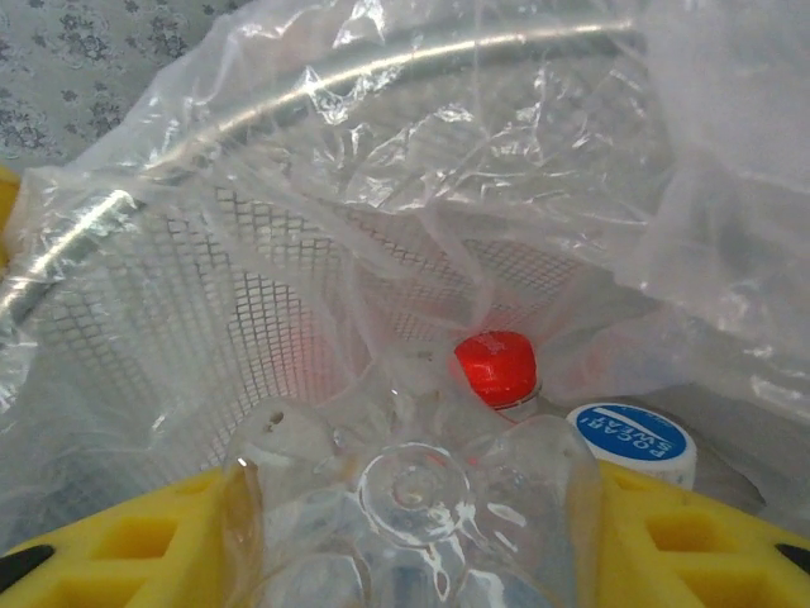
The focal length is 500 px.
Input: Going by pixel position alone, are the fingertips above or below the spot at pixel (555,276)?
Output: Below
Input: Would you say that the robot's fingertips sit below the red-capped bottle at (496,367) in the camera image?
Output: Yes
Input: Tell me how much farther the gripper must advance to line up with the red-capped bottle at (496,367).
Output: 3.6 centimeters
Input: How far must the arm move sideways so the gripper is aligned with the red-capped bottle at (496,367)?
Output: Right 2.2 centimeters
